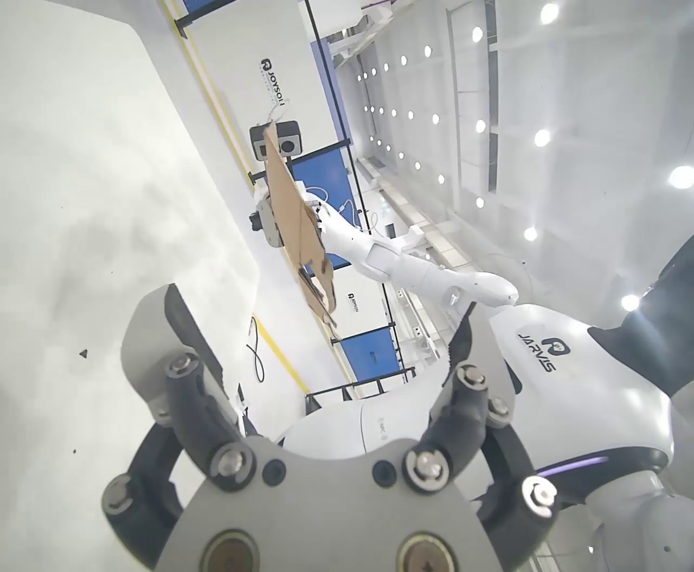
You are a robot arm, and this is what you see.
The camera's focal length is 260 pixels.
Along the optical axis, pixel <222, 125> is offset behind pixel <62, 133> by 7.5 feet.
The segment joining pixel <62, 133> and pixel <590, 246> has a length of 16.4 feet.
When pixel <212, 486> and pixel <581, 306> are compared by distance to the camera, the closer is pixel <212, 486>.
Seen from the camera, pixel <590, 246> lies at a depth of 11.0 feet.
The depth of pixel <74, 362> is 0.7 feet.
